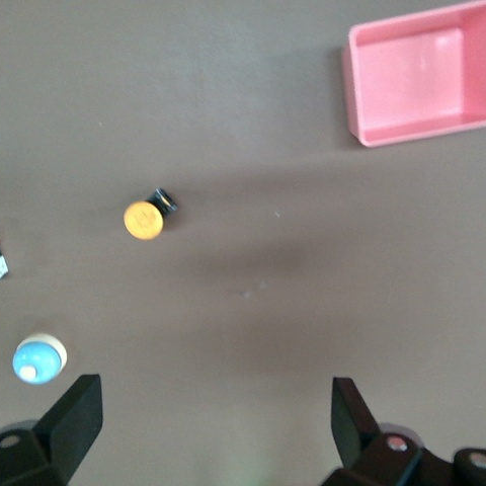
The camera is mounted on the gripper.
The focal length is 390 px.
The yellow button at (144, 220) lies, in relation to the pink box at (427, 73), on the left side of it in the image.
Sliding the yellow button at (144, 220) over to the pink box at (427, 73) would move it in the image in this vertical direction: up.
